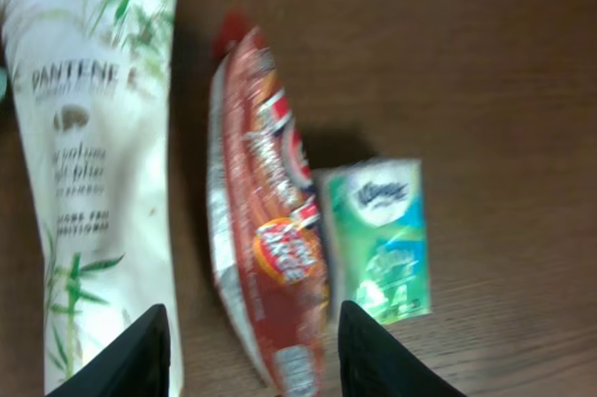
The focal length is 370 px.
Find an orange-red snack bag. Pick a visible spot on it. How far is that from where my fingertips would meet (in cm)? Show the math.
Where the fingertips would meet: at (253, 323), depth ≈ 9.5 cm
Orange-red snack bag: at (269, 267), depth ≈ 16.0 cm
Forward = object depth - fingertip depth = 16.0 - 9.5 = 6.5 cm
Right of the fingertips ≈ 0.7 cm
Down from the fingertips ≈ -0.1 cm
Distance = sqrt(forward^2 + right^2 + down^2) = sqrt(6.5^2 + 0.7^2 + (-0.1)^2) = 6.5 cm
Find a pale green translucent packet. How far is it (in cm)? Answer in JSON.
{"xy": [371, 198], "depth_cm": 16.2}
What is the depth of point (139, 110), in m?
0.136
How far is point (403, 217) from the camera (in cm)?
16.8
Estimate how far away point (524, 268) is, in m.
0.229
